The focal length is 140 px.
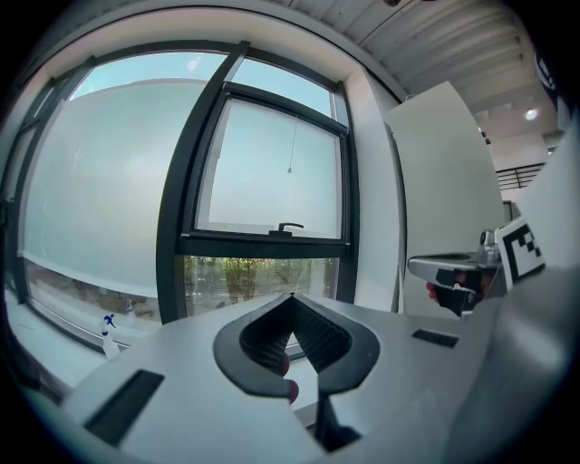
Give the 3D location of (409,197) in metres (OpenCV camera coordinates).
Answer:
(0.534, -0.147, 0.491)

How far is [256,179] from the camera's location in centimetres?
64.4

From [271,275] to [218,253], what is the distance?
0.29 m

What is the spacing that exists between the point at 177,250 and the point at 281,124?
859 millimetres

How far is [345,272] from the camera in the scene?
78.9 cm

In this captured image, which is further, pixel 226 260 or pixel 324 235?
pixel 324 235

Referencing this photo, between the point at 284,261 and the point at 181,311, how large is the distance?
1.740ft

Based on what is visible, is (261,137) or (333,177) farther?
(333,177)

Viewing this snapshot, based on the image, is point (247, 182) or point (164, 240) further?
point (247, 182)

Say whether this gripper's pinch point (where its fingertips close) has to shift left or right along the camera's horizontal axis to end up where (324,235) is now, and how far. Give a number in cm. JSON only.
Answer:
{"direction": "right", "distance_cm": 20.0}

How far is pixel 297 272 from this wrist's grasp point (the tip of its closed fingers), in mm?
665

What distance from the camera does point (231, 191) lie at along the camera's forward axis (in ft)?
1.94

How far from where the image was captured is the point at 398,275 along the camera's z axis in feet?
1.71

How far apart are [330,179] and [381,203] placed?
35.3cm

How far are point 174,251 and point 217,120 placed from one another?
2.051 ft

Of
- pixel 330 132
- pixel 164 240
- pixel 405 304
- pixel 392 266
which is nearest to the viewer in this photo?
pixel 164 240

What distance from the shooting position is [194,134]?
0.42 metres

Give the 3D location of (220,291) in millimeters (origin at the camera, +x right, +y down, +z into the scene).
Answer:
(-326, 290, 570)

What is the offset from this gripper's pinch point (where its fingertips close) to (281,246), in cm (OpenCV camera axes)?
(-4.8, 2.5, 50.6)

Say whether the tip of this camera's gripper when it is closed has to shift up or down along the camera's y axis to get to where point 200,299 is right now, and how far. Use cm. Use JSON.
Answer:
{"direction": "down", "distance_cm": 27.0}

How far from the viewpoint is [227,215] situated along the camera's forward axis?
0.58 meters

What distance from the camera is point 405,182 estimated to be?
505mm

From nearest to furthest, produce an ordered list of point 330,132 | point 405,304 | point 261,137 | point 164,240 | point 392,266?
point 164,240
point 405,304
point 392,266
point 261,137
point 330,132

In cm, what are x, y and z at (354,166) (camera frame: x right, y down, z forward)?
(42.0, -41.4, 79.5)

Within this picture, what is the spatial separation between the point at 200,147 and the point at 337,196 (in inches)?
31.21

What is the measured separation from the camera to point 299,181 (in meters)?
0.74

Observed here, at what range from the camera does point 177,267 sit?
42.2 centimetres
